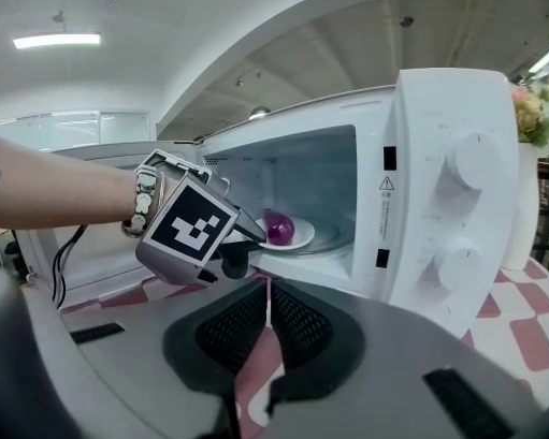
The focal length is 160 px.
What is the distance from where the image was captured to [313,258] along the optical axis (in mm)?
234

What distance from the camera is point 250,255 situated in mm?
282

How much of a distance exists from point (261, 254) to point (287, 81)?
4.284 metres

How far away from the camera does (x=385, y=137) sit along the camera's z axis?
0.406 ft

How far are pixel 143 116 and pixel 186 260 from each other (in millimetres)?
3622

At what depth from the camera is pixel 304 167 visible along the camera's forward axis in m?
0.446

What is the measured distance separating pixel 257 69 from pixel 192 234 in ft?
12.628

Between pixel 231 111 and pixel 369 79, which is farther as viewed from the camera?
pixel 231 111

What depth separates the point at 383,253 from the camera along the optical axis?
0.498ft

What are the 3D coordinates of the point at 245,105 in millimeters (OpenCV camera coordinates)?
(-806, -3143, 3821)

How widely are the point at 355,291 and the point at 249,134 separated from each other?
0.252m

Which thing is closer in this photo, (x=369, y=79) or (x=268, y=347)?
(x=268, y=347)

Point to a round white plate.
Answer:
(303, 236)

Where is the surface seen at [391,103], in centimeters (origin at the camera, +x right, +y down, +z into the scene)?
(11.0, -10.4, 10.9)

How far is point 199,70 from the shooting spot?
4.251ft

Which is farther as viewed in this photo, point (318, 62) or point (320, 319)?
point (318, 62)

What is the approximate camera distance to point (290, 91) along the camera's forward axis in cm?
335.0

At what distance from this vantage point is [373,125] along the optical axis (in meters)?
0.126
